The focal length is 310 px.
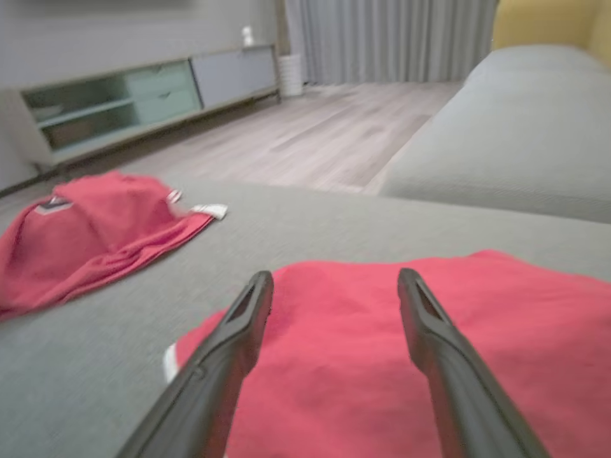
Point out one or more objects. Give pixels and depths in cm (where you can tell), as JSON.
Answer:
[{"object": "low cabinet", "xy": [132, 102], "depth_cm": 191.7}, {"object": "red garment", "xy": [496, 356]}]

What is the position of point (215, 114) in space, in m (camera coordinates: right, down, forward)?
(-0.803, -1.029, 2.984)

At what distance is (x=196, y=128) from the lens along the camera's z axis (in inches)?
101.61

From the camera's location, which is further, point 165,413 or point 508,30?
point 508,30

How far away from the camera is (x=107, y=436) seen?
16.6cm

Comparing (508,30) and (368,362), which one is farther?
(508,30)

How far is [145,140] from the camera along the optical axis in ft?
8.034

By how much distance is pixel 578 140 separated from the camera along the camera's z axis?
478 millimetres

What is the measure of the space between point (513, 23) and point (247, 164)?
78.70 inches

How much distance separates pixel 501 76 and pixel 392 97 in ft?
5.879

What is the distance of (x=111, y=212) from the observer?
321 mm

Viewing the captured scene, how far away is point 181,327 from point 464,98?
943 millimetres

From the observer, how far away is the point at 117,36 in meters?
2.091

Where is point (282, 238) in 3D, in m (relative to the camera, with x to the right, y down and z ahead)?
(-0.022, 0.009, 0.312)

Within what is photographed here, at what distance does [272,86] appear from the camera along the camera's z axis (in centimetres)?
283.5

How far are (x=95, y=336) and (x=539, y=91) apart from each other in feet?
3.300

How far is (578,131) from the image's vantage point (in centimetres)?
50.3

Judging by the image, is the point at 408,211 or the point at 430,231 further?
the point at 408,211
